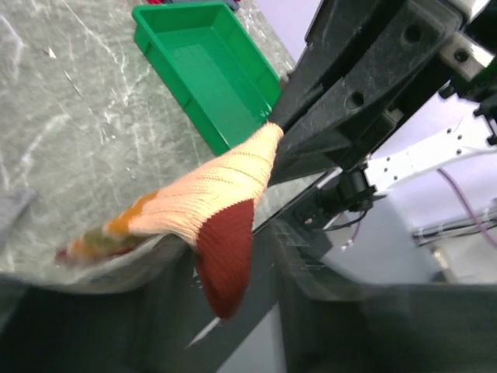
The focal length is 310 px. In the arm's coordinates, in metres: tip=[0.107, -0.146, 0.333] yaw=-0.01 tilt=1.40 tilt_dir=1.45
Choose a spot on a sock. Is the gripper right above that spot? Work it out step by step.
Sock: pixel (210, 202)
Going straight down, the gripper lands at: (107, 299)
Gap right in the picture ≈ -0.024 m (as if seen from straight overhead; perspective puts the point's pixel right of the landing spot)
Gap up in the picture ≈ -0.003 m
Picture right, in the arm's axes = (cos(yaw), sin(yaw)) = (cos(-0.01), sin(-0.01)) = (1.000, -0.010)
Picture up, in the arm's axes = (-sin(yaw), cos(yaw)) = (0.010, 1.000)
Move = gap right × picture right + gap up × picture up = -0.024 × (1.000, -0.010) + (-0.003) × (0.010, 1.000) = (-0.024, -0.003) m
New position = tip + move = (0.107, -0.146) + (-0.024, -0.003) = (0.083, -0.149) m
Length of the move = √((-0.024)² + (-0.003)²) = 0.024 m
Lined up (within 0.02 m)? 0.024 ≥ 0.02, so no
